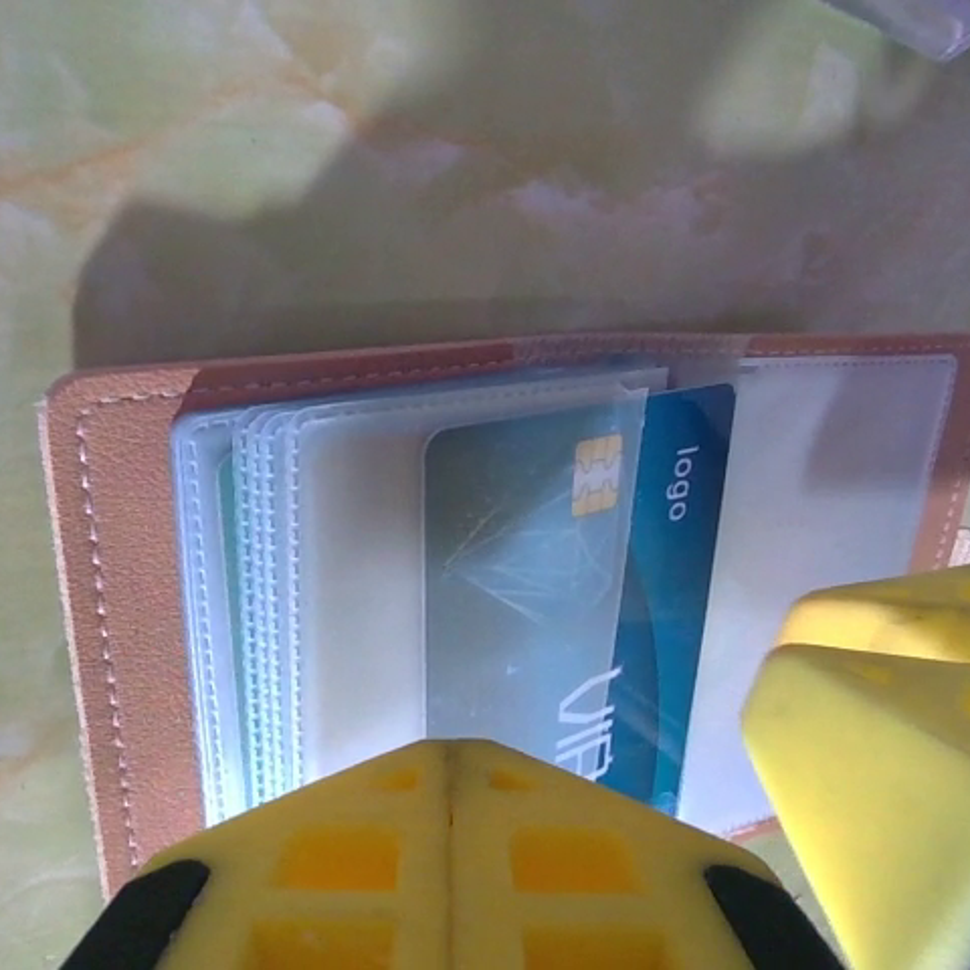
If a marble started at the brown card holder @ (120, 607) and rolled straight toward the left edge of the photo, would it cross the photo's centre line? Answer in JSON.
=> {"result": "no"}
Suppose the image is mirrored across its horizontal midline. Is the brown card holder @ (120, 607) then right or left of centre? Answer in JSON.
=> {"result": "left"}
